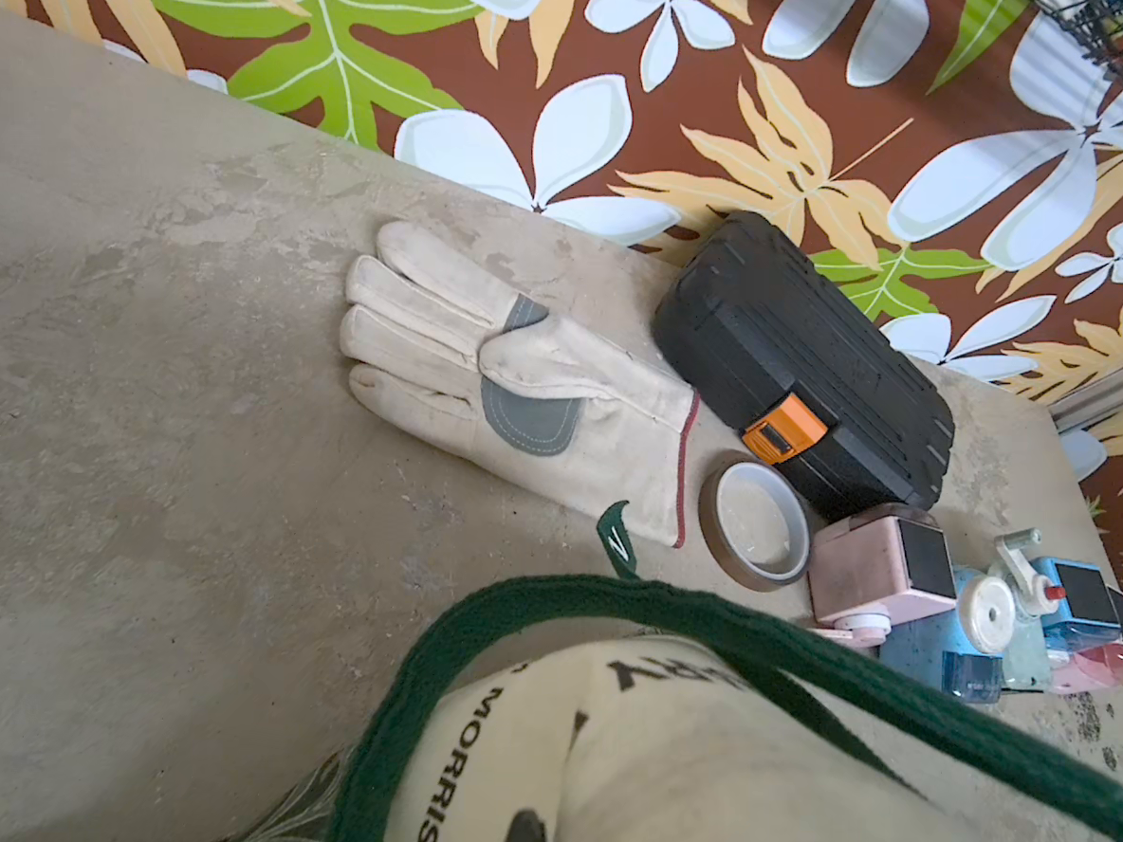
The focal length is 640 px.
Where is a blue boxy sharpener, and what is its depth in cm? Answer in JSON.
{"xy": [1084, 625], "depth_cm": 46.9}
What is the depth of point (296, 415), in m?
0.342
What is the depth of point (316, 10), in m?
0.378
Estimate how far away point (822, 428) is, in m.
0.448
